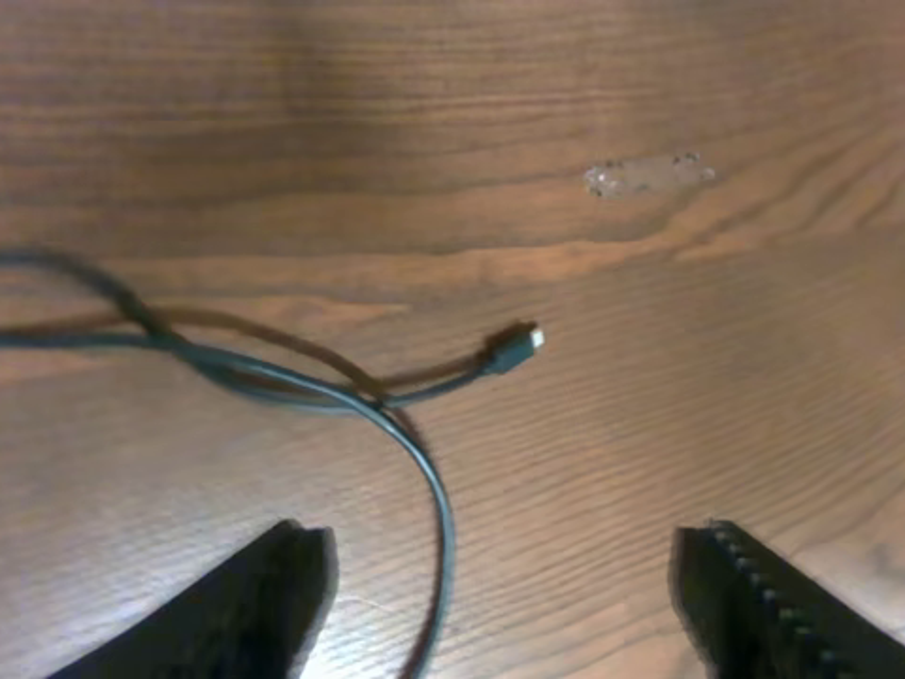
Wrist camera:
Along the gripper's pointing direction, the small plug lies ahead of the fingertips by seventeen centimetres.
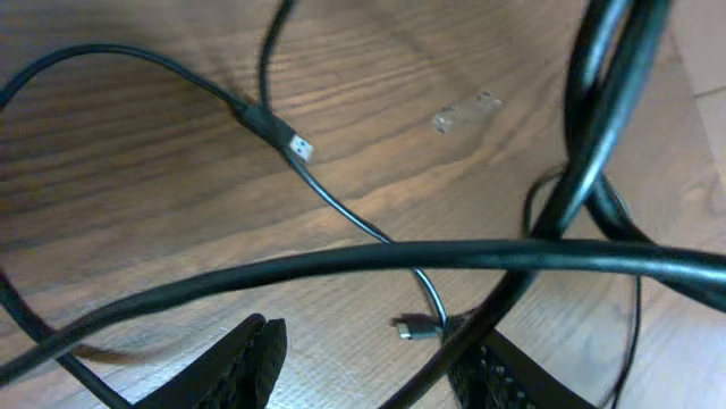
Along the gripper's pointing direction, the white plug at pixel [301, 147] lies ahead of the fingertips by thirteen centimetres.
